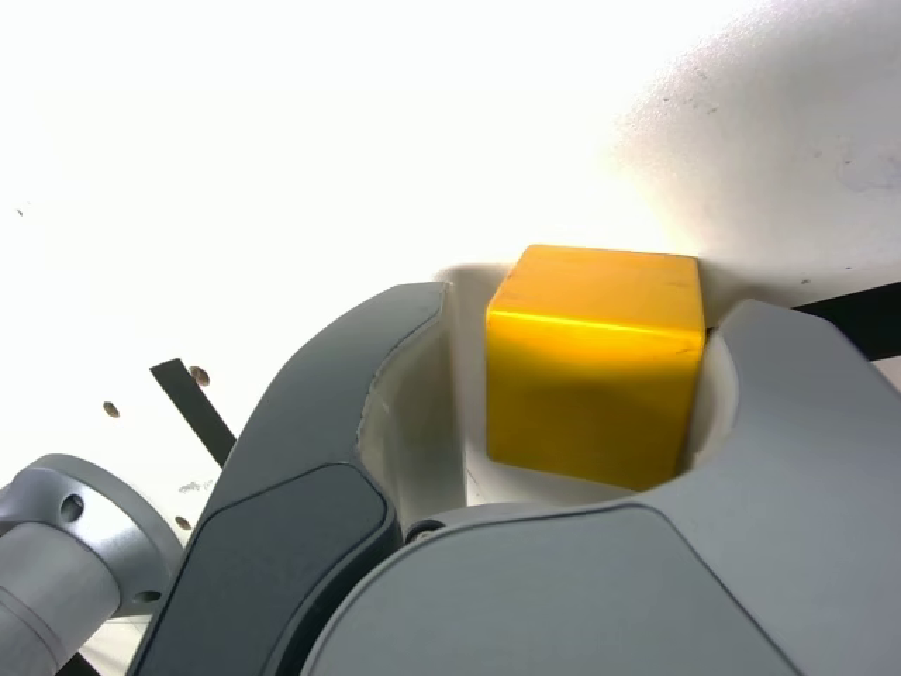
### Any idea how wide the yellow cube at 594,359 is, in centimetres? Roughly is fine. Leave out the unit.
4

